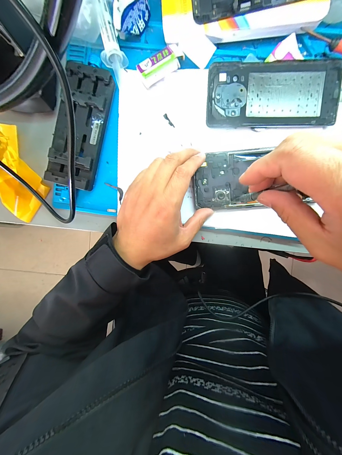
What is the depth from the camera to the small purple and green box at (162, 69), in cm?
22.1
